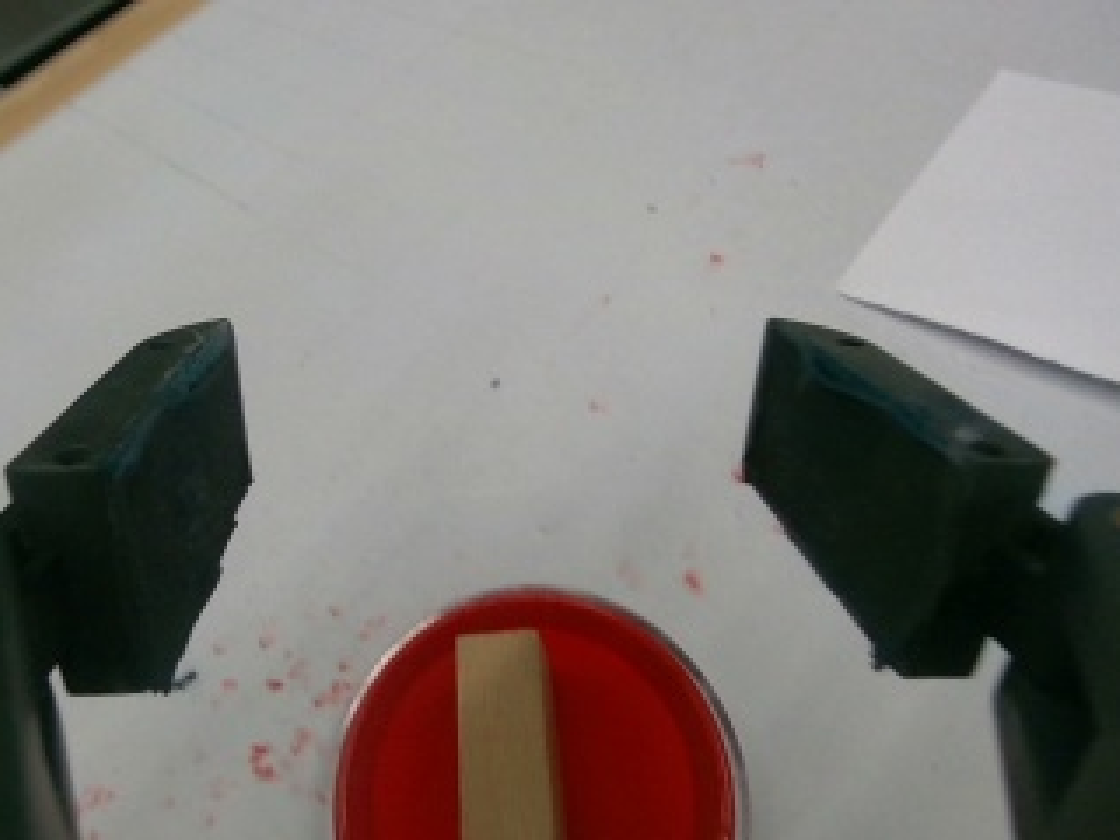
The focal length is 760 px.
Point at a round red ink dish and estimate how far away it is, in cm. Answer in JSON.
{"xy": [645, 743], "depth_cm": 14.3}
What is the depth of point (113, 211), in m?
0.304
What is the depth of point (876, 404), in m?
0.085
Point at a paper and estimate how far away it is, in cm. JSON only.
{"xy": [1034, 250], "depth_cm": 19.7}
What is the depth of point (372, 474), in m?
0.207
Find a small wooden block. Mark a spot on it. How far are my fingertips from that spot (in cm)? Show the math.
Where the fingertips would meet: pixel (492, 387), depth ≈ 10.8 cm
Small wooden block: pixel (505, 729), depth ≈ 12.6 cm
Forward = object depth - fingertip depth = 12.6 - 10.8 = 1.8 cm
Right of the fingertips ≈ 0.3 cm
Down from the fingertips ≈ 5.6 cm
Straight-line distance = √(forward² + right² + down²) = √(1.8² + 0.3² + 5.6²) = 5.9 cm
